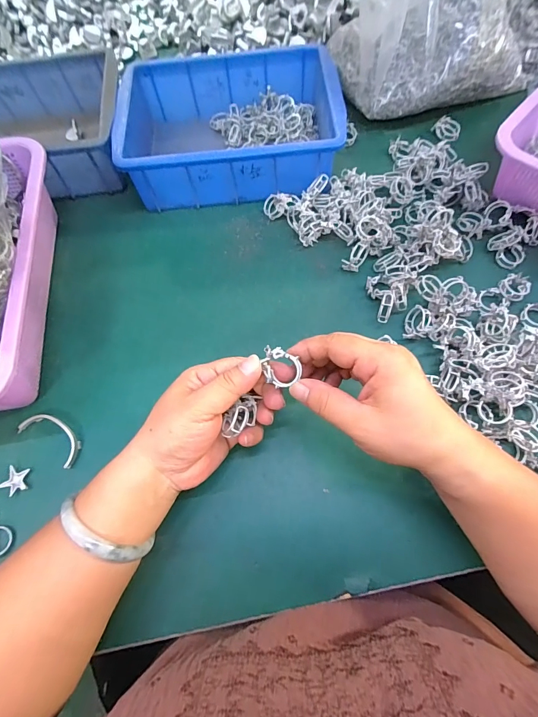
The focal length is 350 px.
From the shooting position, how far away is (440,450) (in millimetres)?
205

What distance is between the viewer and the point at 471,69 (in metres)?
0.40

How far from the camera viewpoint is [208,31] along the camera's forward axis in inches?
19.59

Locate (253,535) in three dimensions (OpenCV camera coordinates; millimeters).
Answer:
(-13, 141, 278)

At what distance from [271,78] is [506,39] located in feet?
0.90

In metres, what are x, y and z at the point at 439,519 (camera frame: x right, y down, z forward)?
(0.135, 0.128, 0.277)

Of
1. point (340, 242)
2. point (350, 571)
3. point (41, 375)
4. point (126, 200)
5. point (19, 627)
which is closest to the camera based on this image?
point (19, 627)

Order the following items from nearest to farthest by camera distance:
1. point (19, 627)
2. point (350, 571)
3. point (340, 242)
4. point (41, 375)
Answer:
point (19, 627) → point (350, 571) → point (41, 375) → point (340, 242)

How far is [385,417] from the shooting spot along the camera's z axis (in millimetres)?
207

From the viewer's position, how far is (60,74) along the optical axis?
44.4cm

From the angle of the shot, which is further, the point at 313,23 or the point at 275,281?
the point at 313,23

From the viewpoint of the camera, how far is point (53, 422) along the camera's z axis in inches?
12.59

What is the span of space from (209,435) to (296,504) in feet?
0.34

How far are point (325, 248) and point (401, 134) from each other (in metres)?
0.20

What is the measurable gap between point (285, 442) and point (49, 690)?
21.8cm

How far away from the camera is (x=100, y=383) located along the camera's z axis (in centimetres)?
33.4

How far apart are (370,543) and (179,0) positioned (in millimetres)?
797

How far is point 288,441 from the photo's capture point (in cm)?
30.7

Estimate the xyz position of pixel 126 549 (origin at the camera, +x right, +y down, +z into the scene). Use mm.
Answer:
(-93, 126, 228)

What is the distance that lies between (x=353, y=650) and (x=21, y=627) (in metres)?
0.19

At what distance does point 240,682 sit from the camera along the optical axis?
184mm

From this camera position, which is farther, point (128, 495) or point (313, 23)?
point (313, 23)

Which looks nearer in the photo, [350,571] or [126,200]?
[350,571]
